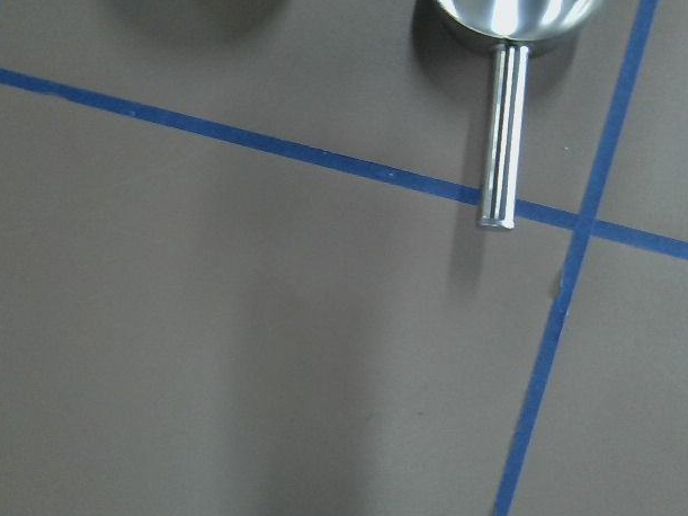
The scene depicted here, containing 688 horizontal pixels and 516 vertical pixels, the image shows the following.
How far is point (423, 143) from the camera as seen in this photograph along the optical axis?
0.32 meters

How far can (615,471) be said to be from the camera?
1.025 ft

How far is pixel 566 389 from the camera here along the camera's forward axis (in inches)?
12.33

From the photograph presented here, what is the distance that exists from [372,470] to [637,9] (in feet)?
1.04

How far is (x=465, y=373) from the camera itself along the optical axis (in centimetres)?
32.0

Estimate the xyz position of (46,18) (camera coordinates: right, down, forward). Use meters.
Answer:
(-0.193, -0.156, 0.338)

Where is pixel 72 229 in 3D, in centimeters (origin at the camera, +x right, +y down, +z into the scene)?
(-17.8, -1.9, 34.4)

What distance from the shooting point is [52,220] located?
345 mm

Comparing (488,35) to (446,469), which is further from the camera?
(446,469)

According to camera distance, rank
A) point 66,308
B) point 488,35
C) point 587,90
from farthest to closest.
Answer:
1. point 66,308
2. point 587,90
3. point 488,35

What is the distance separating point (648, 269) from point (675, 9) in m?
0.15

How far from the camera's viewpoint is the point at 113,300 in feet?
1.12

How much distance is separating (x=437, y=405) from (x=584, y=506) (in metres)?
0.11

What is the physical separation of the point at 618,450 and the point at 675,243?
12.7 cm

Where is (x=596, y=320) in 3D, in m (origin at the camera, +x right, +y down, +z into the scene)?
(0.150, 0.037, 0.309)

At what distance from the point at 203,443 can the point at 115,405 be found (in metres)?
0.06

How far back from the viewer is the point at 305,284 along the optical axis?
0.33m

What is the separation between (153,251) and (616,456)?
1.029 feet

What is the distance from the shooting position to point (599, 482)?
0.31 meters

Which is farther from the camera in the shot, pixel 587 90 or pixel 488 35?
pixel 587 90

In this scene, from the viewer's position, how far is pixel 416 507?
0.33 metres

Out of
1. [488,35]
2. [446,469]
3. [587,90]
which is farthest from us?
[446,469]

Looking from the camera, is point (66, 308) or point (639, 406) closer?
point (639, 406)
